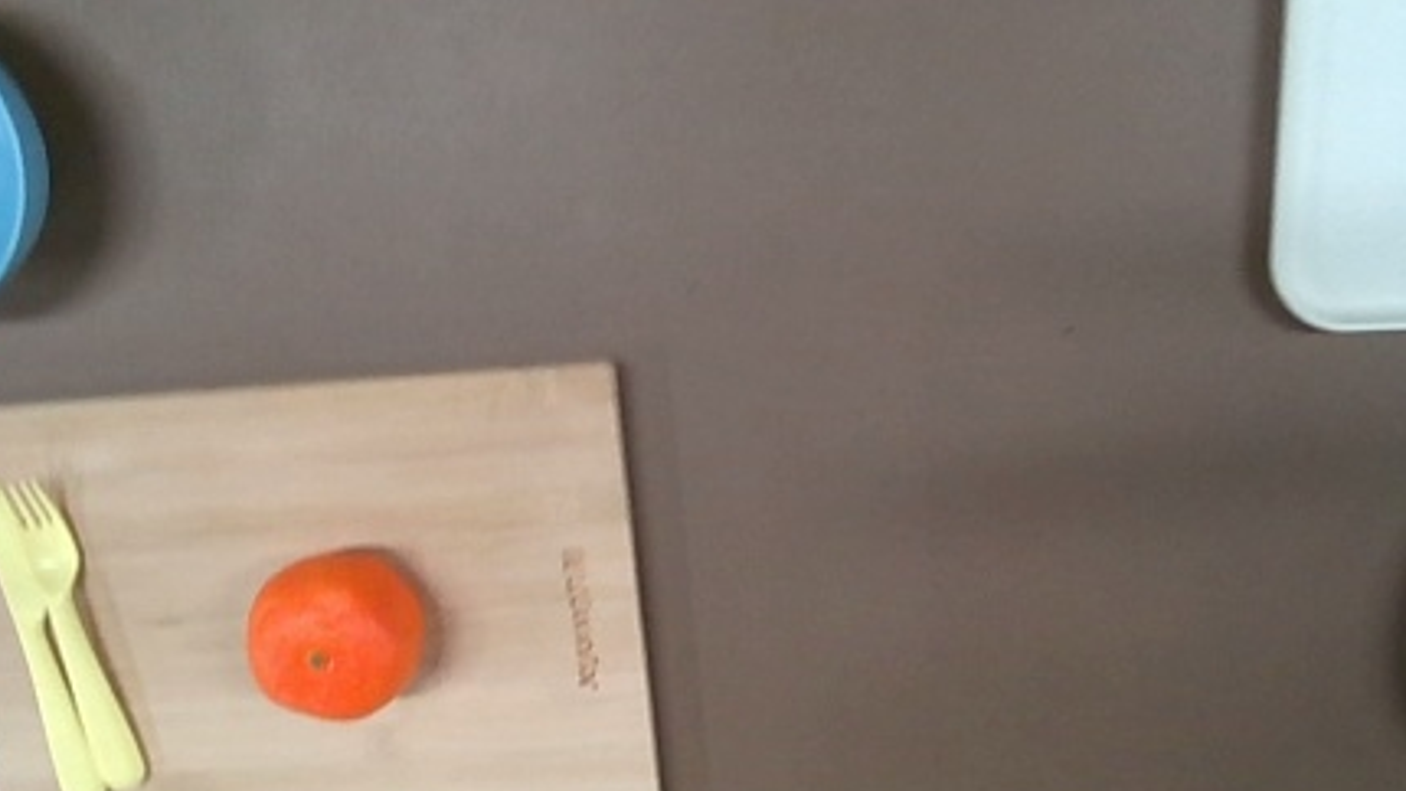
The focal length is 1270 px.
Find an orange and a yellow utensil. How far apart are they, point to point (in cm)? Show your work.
Orange: at (335, 629), depth ≈ 53.3 cm
Yellow utensil: at (80, 779), depth ≈ 61.0 cm
Gap in the image plane ≈ 17.1 cm
Depth gap = 61.0 - 53.3 = 7.7 cm
Total distance = √(gap in the image plane² + depth gap²) = √(17.1² + 7.7²) = 18.8 cm
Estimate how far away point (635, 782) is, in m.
0.610
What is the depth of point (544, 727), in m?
0.604
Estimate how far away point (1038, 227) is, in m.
0.550
